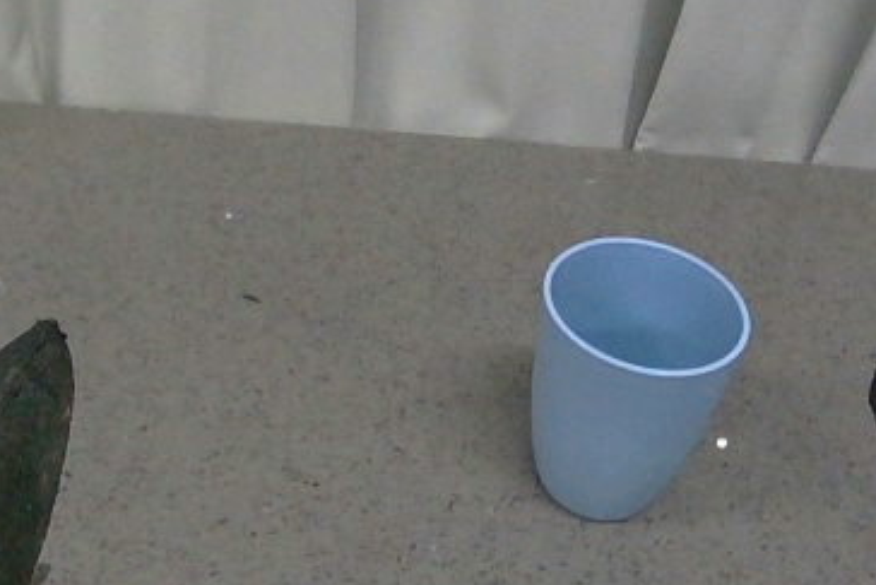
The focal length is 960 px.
> Suppose the planner flips the frame vertically. Which side, left or right, holds the blue cup?
Right
> If the goal is to get the blue cup nearer the photo's vertical midline, should I tap its left or right side?
Right
